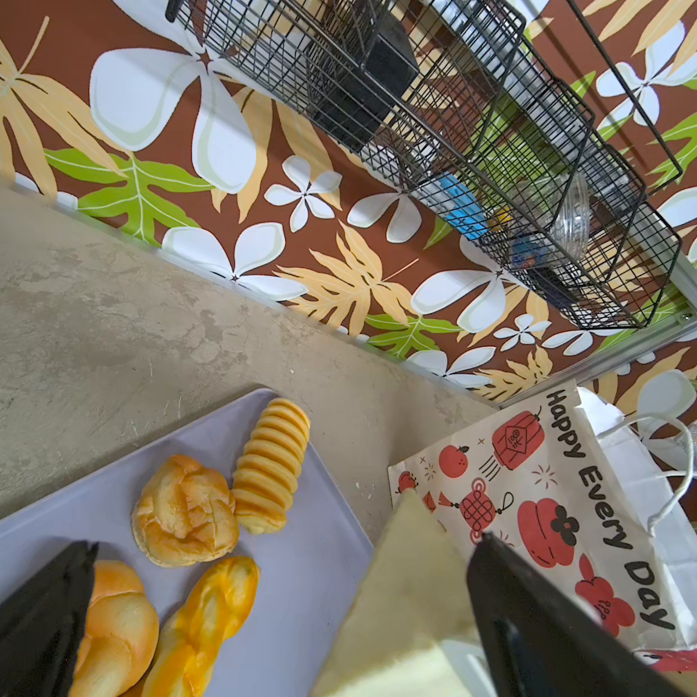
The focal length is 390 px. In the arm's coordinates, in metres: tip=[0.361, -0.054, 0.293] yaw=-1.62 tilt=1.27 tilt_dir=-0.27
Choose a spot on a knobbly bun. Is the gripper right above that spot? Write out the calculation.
Knobbly bun: at (184, 509)
Where the gripper would land: (60, 663)
Offset right in the image: about 0.052 m
Offset up in the image: about 0.094 m
Image right, in the arm's axes = (cos(yaw), sin(yaw)) = (cos(-1.62), sin(-1.62)) = (-0.049, -0.999)
Image up, in the arm's axes = (-sin(yaw), cos(yaw)) = (0.999, -0.049)
Move = offset right * image right + offset up * image up = 0.052 * (-0.049, -0.999) + 0.094 * (0.999, -0.049) = (0.091, -0.057) m
Goal = tip + move = (0.361, -0.054) + (0.091, -0.057) = (0.452, -0.111) m
Distance to move = sqrt(0.091^2 + (-0.057)^2) = 0.107 m
Lined up (within 0.02 m)? 0.107 >= 0.02, so no
